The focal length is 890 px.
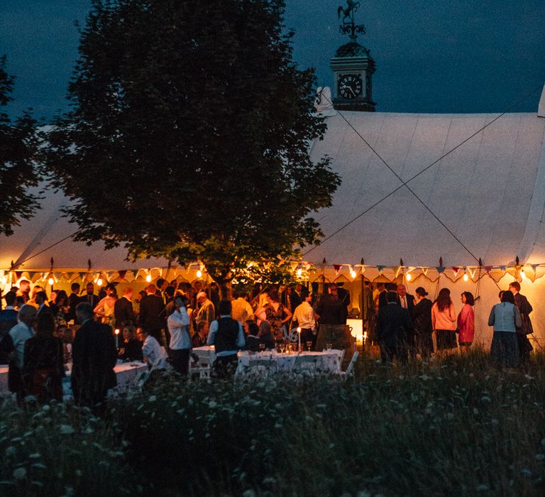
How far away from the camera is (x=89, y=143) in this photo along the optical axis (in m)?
17.0

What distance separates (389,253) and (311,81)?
405 centimetres

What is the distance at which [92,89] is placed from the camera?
16.9 m

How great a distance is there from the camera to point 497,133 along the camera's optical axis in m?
21.6

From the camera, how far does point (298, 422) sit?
7.23 metres

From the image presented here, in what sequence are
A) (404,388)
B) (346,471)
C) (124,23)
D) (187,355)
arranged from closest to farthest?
(346,471) → (404,388) → (187,355) → (124,23)

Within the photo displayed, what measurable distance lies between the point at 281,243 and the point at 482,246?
4454 mm

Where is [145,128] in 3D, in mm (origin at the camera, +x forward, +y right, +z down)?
(16062, -2279, -2164)

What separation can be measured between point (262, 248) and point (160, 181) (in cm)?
226

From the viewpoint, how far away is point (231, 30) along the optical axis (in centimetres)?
1614

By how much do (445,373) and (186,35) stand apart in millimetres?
9254

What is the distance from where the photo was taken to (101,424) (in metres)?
7.26

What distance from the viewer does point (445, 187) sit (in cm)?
2030

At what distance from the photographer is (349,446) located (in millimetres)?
6645

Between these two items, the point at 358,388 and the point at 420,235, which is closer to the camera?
the point at 358,388

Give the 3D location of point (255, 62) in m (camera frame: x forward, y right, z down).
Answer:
(16.44, -0.31, -3.42)

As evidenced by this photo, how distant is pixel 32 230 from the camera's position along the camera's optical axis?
2173 cm

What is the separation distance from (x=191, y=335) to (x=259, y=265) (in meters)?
1.87

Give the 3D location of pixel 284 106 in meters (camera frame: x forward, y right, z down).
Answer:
(16.53, 0.23, -2.63)

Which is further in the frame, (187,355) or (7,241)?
(7,241)

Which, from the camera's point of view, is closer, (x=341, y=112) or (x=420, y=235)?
(x=420, y=235)

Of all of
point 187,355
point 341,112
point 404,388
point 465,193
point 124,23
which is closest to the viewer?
point 404,388

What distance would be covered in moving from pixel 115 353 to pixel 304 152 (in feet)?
33.8
